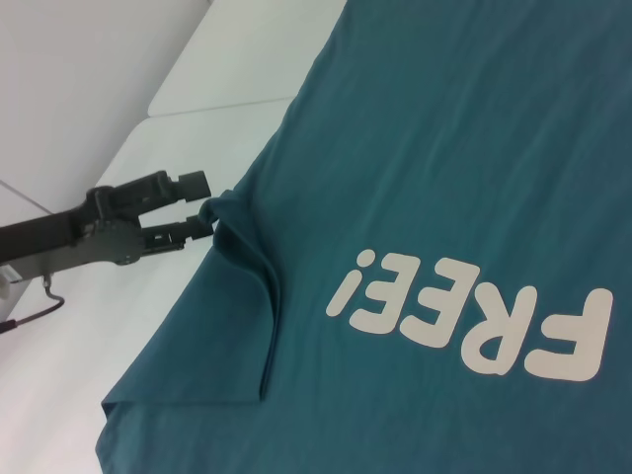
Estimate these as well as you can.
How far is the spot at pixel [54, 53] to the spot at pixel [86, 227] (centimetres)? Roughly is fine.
44 centimetres.
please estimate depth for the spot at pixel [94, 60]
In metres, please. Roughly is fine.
0.79 metres.
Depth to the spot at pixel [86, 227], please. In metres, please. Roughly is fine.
0.42 metres.
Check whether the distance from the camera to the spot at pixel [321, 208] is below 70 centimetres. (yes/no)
Yes.
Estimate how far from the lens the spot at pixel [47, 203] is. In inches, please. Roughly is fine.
31 inches.
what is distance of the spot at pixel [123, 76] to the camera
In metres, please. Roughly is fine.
0.82 metres.
